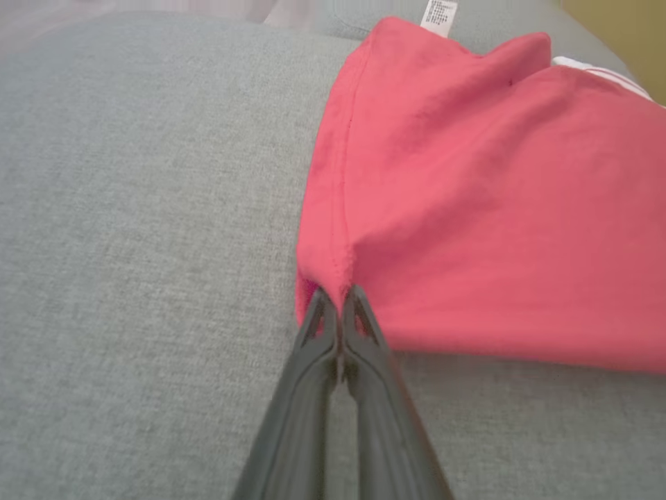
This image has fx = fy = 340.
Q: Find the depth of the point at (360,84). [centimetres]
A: 22.9 cm.
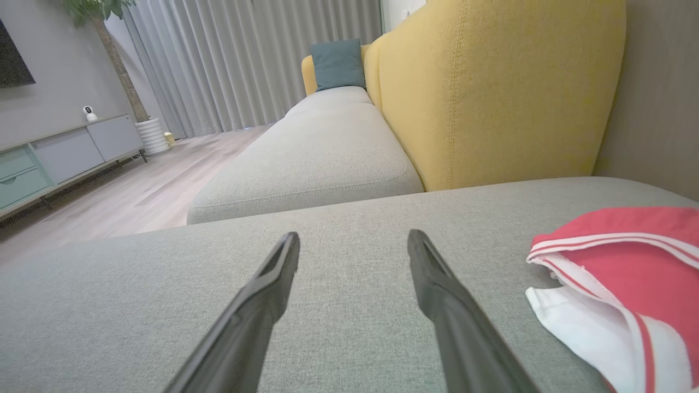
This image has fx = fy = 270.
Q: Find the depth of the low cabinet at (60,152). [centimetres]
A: 190.1 cm.
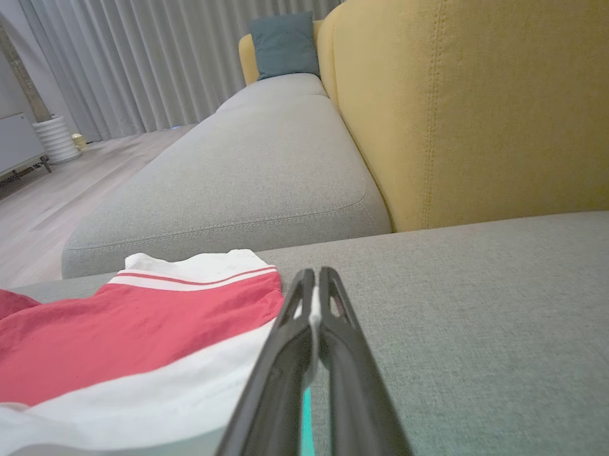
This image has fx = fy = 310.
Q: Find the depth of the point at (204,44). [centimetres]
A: 319.0 cm.
